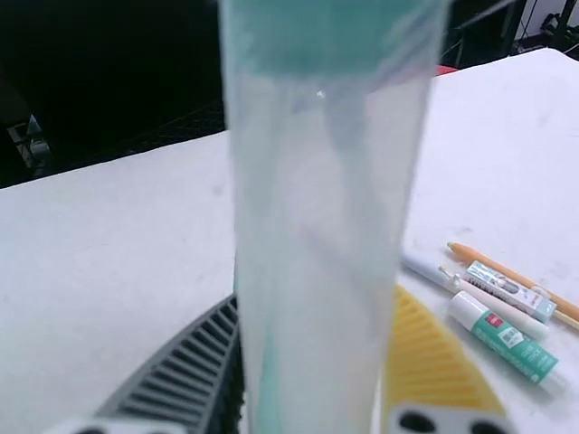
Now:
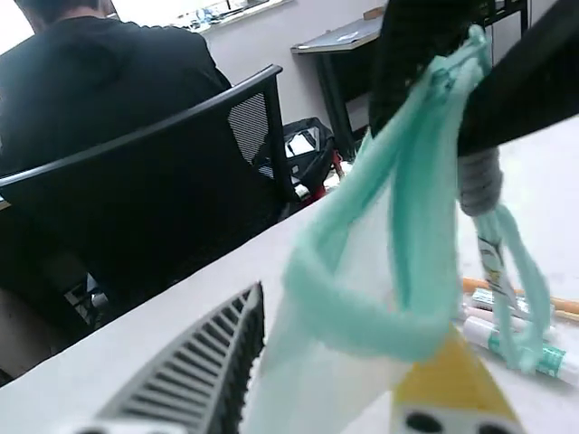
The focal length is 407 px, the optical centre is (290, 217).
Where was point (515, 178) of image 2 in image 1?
[541, 148]
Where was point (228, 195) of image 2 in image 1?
[214, 70]
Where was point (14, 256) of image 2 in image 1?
out of view
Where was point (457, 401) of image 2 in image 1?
on the gripper
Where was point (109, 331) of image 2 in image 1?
[41, 190]
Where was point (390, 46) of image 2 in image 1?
moved
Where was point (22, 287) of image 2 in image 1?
out of view
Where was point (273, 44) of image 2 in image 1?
out of view
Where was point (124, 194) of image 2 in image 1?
[89, 30]
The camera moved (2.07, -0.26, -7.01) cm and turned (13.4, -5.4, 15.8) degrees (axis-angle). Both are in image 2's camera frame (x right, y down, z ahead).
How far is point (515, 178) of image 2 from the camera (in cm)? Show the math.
Match in image 1: (541, 148)
Lens distortion: small
With the camera's turn undone = (541, 148) rotated by (-13.4, 5.4, -15.8) degrees = (571, 169)
Shift in x = 571 - 515 = 56 px
Pixels from centre = 571 - 290 = 281 px
Depth = (focal length * move right - pixels from centre * move ahead) / shift = (407 * 2.07 - 281 * (-7.01)) / 56 = (842.49 - (-1969.81)) / 56 = 2812.3 / 56 = 50.2 cm
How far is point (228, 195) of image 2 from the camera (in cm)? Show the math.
Match in image 1: (214, 70)
Lens distortion: small
With the camera's turn undone = (214, 70) rotated by (-13.4, 5.4, -15.8) degrees = (233, 190)
Shift in x = 233 - 228 = 5 px, too small to triangulate
Depth ~ 76.6 cm
